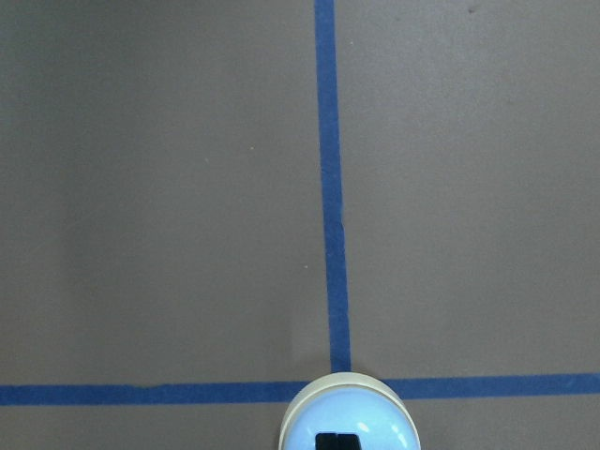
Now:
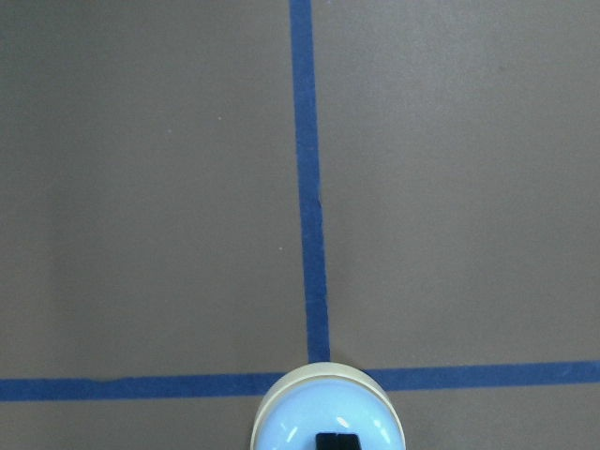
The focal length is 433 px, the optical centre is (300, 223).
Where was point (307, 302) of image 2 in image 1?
[331, 316]
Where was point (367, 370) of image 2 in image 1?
[385, 380]
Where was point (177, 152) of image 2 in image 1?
[213, 178]
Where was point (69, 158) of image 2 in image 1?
[115, 184]
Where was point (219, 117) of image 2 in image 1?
[251, 147]
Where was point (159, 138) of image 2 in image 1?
[197, 165]
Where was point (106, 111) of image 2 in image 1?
[148, 140]
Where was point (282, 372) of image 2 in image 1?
[307, 381]
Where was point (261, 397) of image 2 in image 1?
[287, 403]
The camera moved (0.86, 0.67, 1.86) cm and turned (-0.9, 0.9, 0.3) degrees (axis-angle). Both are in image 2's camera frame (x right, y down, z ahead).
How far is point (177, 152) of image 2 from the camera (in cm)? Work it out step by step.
Match in image 1: (213, 178)
Lens distortion: small
Corrected for the turn = (213, 178) rotated by (0.9, -0.9, -0.3) degrees = (205, 171)
Parallax in x = 205 - 177 = 28 px
Pixels from centre = 205 - 300 = -95 px
Depth = (focal length * move right - pixels from centre * move ahead) / parallax = (433 * 0.86 - (-95) * 1.86) / 28 = (372.38 - (-176.7)) / 28 = 549.08 / 28 = 19.6 cm
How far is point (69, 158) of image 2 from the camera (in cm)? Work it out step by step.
Match in image 1: (115, 184)
Lens distortion: small
Corrected for the turn = (115, 184) rotated by (0.9, -0.9, -0.3) degrees = (106, 178)
Parallax in x = 106 - 69 = 37 px
Pixels from centre = 106 - 300 = -194 px
Depth = (focal length * move right - pixels from centre * move ahead) / parallax = (433 * 0.86 - (-194) * 1.86) / 37 = (372.38 - (-360.84)) / 37 = 733.22 / 37 = 19.8 cm
